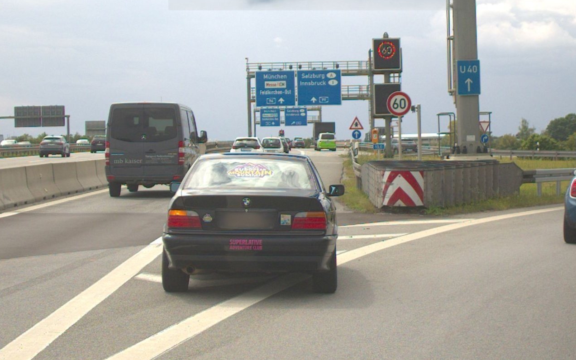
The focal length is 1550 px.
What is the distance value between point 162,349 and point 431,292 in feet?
15.8

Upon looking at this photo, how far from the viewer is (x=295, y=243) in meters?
13.9

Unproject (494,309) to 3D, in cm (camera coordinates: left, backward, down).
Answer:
(-186, -1402, 116)

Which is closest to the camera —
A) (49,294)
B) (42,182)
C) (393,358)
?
(393,358)

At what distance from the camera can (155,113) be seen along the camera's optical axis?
3653 cm

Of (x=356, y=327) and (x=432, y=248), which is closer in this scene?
(x=356, y=327)

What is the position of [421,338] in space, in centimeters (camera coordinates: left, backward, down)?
(-102, -1184, 120)

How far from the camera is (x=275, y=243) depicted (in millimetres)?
13940

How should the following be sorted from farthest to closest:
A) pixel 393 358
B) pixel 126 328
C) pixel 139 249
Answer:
pixel 139 249 > pixel 126 328 > pixel 393 358

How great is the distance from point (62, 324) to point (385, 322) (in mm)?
2644

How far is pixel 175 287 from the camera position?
1491 centimetres

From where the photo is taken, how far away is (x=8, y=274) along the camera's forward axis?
54.7 feet

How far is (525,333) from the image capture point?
12133mm

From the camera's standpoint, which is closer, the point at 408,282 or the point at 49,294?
the point at 49,294

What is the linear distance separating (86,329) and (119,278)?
13.8ft

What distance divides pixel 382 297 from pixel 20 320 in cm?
371

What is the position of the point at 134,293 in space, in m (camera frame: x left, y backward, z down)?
(1.48, -14.93, 1.08)

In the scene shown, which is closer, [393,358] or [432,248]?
[393,358]

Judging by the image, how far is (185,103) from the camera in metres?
36.5

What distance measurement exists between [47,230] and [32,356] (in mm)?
14194

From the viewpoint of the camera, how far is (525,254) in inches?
811

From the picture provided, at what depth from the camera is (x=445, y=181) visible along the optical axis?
30.1 m

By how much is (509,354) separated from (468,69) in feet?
101
